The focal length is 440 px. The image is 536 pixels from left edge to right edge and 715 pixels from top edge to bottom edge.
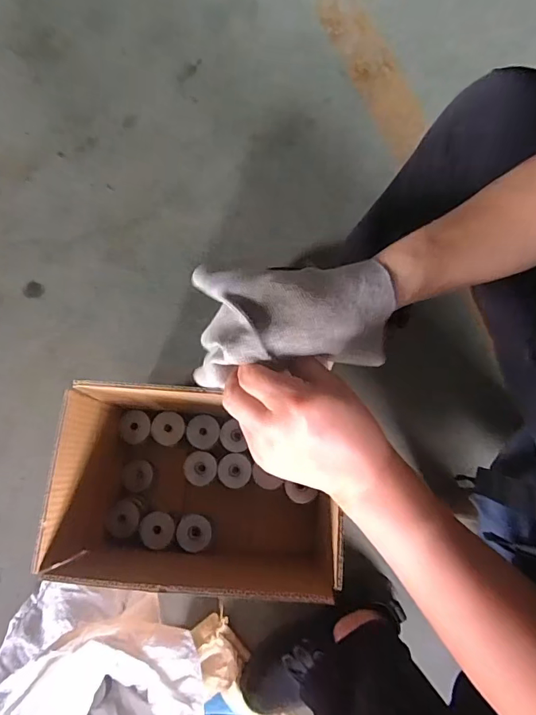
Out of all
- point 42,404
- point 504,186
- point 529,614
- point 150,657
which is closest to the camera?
point 529,614

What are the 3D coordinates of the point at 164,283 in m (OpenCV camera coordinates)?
(-0.186, -0.133, 0.794)

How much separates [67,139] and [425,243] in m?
0.83

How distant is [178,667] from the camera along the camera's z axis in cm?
49.0

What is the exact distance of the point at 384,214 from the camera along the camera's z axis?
451 millimetres

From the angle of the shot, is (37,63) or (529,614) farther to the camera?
(37,63)

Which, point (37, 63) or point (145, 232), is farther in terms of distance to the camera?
point (37, 63)

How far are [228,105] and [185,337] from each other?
0.47 meters

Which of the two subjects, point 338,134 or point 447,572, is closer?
point 447,572

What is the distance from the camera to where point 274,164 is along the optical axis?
827 millimetres

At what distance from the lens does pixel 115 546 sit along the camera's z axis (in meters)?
0.58

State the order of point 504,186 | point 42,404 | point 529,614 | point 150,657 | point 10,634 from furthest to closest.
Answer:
1. point 42,404
2. point 10,634
3. point 150,657
4. point 504,186
5. point 529,614

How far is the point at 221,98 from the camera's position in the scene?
87.2cm

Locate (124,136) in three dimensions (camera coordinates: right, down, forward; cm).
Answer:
(-28.9, -44.3, 88.3)

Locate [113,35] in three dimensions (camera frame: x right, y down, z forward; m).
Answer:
(-0.328, -0.683, 0.932)

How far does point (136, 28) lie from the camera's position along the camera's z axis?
3.081ft

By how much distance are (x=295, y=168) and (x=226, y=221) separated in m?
0.17

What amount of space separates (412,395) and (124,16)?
0.98 m

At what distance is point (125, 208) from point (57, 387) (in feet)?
1.14

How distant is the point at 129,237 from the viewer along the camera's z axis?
0.80 m

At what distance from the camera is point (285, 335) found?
274 mm

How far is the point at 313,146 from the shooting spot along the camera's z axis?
2.765 feet

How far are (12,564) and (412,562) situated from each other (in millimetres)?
658
